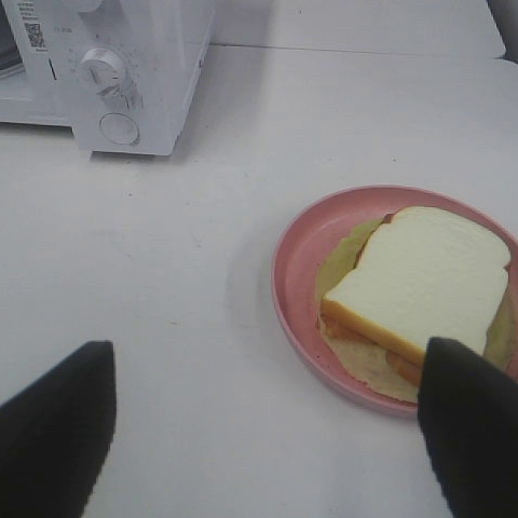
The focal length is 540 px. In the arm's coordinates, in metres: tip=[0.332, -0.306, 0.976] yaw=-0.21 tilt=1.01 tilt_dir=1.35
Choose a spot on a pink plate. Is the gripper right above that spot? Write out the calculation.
Pink plate: pixel (292, 283)
Where the gripper would land: below the image
Offset right in the image ≈ 0.030 m
Offset up in the image ≈ 0.185 m
Image right, in the arm's axes = (cos(yaw), sin(yaw)) = (cos(-0.21), sin(-0.21)) = (0.978, -0.208)
Image up, in the arm's axes = (-sin(yaw), cos(yaw)) = (0.208, 0.978)
Move = offset right * image right + offset up * image up = 0.030 * (0.978, -0.208) + 0.185 * (0.208, 0.978) = (0.068, 0.175) m
Target = tip + move = (0.332, -0.306) + (0.068, 0.175) = (0.400, -0.131) m
Length of the move = sqrt(0.068^2 + 0.175^2) = 0.188 m
Lined up (within 0.02 m)? 0.188 >= 0.02, so no
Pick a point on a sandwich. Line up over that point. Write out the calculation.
Sandwich: pixel (420, 283)
Where the gripper would land: below the image
Offset right in the image ≈ 0.117 m
Offset up in the image ≈ 0.158 m
Image right, in the arm's axes = (cos(yaw), sin(yaw)) = (cos(-0.21), sin(-0.21)) = (0.978, -0.208)
Image up, in the arm's axes = (-sin(yaw), cos(yaw)) = (0.208, 0.978)
Move = offset right * image right + offset up * image up = 0.117 * (0.978, -0.208) + 0.158 * (0.208, 0.978) = (0.147, 0.130) m
Target = tip + move = (0.332, -0.306) + (0.147, 0.130) = (0.479, -0.176) m
Length of the move = sqrt(0.147^2 + 0.130^2) = 0.196 m
Lined up to begin with (within 0.02 m)? 0.196 >= 0.02, so no
